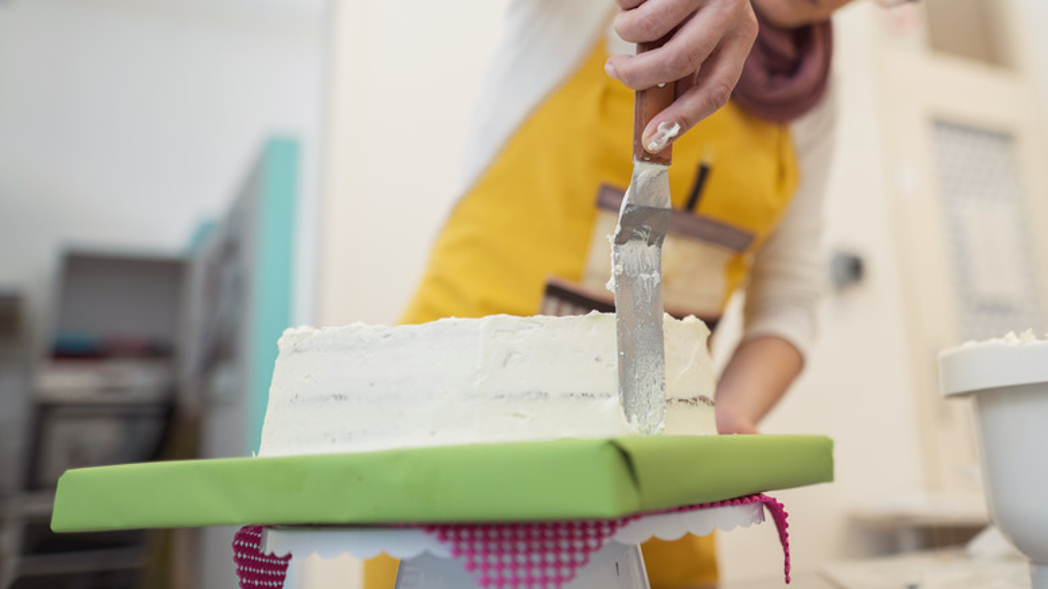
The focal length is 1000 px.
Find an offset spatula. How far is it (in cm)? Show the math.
Location: (644, 270)
Opposite edges: (641, 432), (649, 45)
Apparent span = √((649 - 641)² + (432 - 45)²) = 387 px
Actual span ≈ 24.8 cm
Depth = focal length × actual span / apparent span = 1000 × 24.8 / 387 = 64.1 cm
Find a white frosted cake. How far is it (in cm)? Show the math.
Location: (469, 382)
Opposite edges: (272, 394), (711, 370)
Apparent span = √((711 - 272)² + (394 - 370)²) = 440 px
Actual span ≈ 28.7 cm
Depth = focal length × actual span / apparent span = 1000 × 28.7 / 440 = 65.2 cm
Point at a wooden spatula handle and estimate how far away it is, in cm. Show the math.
Location: (650, 109)
Opposite edges: (648, 160), (659, 39)
Apparent span = √((659 - 648)² + (160 - 39)²) = 121 px
Actual span ≈ 7.7 cm
Depth = focal length × actual span / apparent span = 1000 × 7.7 / 121 = 63.6 cm
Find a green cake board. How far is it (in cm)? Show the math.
Location: (444, 483)
Opposite edges: (57, 499), (831, 461)
Apparent span = √((831 - 57)² + (499 - 461)²) = 775 px
Actual span ≈ 43.2 cm
Depth = focal length × actual span / apparent span = 1000 × 43.2 / 775 = 55.7 cm
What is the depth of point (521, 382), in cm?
64.7
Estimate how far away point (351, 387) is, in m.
0.67
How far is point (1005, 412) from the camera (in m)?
0.74
